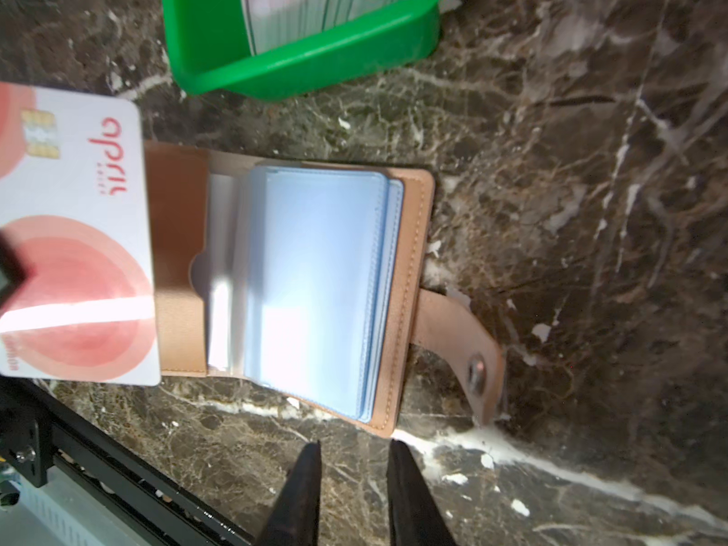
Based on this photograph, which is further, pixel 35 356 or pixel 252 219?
pixel 252 219

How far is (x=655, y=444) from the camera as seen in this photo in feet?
0.339

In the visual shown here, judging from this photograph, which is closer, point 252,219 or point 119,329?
point 119,329

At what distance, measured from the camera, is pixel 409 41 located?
0.306 ft

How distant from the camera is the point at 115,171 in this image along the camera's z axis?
0.281ft

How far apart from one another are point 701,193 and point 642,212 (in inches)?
0.54

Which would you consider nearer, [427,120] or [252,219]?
[427,120]

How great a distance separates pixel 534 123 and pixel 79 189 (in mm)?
142

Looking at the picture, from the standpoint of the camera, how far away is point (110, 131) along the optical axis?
83 millimetres

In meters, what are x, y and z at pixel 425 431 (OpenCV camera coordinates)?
(0.026, 0.063, 0.131)

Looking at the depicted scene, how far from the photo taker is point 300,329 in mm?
137

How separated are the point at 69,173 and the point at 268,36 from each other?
0.226 feet

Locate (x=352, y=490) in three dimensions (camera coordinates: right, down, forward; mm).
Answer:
(-6, 99, 147)

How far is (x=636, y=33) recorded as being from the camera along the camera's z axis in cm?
9.5

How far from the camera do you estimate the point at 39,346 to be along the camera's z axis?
9.0 centimetres

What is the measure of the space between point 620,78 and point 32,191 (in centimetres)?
17.5

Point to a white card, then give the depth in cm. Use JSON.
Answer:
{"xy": [59, 227], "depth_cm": 8.6}

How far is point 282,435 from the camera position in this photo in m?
0.158
